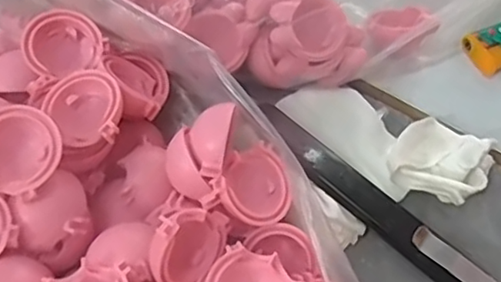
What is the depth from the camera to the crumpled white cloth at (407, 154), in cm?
25.9
